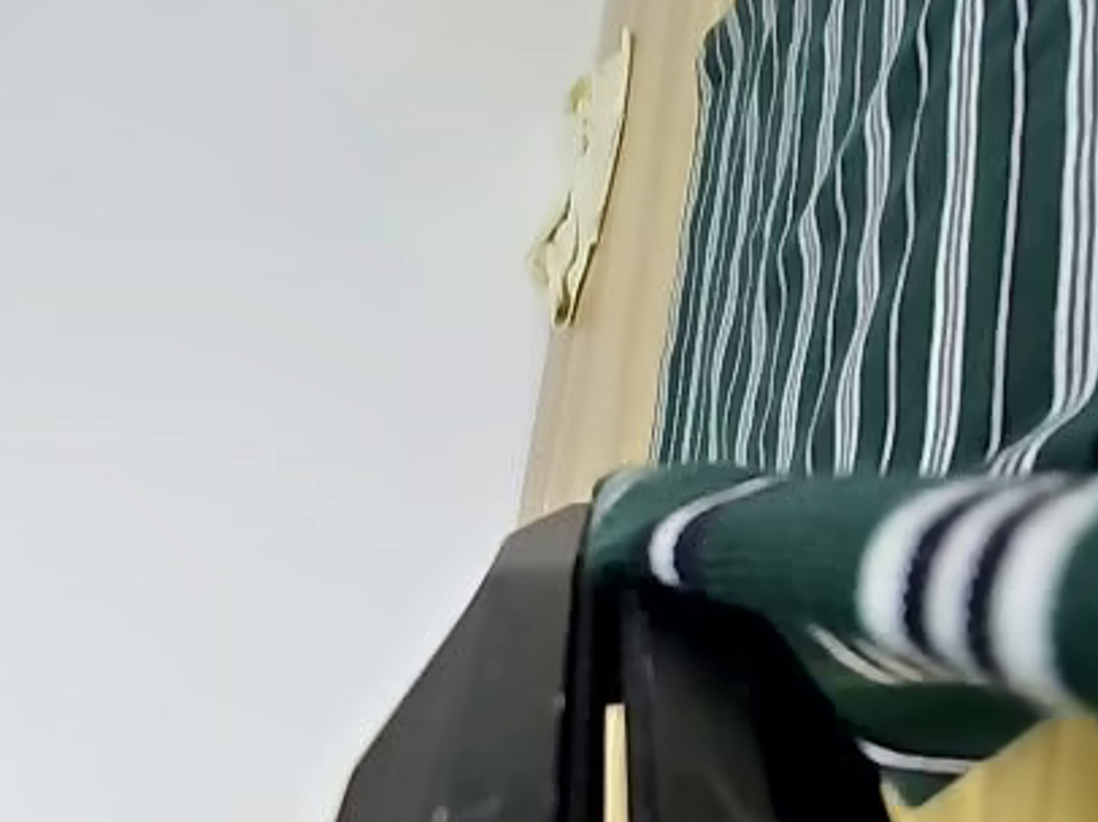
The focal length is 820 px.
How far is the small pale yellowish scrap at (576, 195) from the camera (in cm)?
63.6
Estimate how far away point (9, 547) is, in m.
0.570
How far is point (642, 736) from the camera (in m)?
0.061
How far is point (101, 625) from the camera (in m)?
0.579
